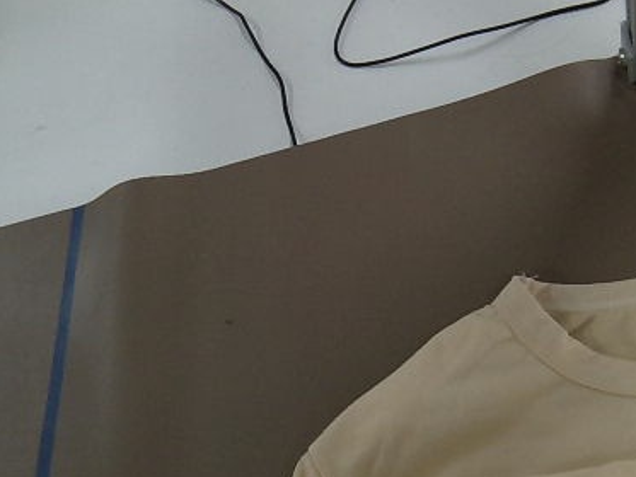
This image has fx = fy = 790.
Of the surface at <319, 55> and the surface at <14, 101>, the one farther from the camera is the surface at <14, 101>.
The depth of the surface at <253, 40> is 74 centimeters.
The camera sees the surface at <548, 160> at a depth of 44 centimeters.
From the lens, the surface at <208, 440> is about 43 centimeters away.
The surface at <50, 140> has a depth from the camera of 78 centimeters.
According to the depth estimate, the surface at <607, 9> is 61 centimeters from the camera.
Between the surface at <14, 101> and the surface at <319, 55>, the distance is 35 centimeters.
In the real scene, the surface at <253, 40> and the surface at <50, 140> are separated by 22 centimeters, point to point.
